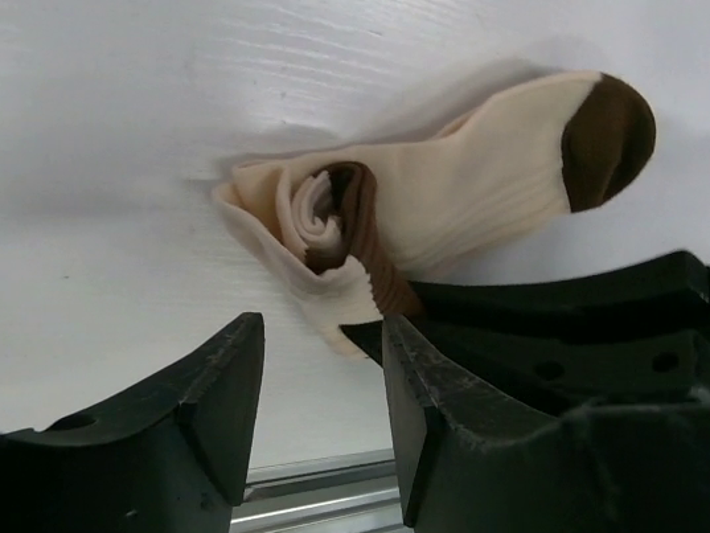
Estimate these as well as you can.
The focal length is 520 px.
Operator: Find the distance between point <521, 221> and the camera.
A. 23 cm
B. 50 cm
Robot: A
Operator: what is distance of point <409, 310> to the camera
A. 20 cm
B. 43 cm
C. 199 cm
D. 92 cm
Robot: A
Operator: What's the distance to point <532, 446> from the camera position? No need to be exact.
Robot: 4 cm
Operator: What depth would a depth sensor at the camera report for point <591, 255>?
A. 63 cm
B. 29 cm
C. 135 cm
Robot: B
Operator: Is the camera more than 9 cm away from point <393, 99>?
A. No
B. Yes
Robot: B
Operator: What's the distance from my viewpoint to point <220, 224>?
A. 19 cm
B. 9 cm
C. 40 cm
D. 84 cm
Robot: A
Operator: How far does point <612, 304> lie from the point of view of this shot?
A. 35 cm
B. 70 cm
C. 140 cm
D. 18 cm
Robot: D
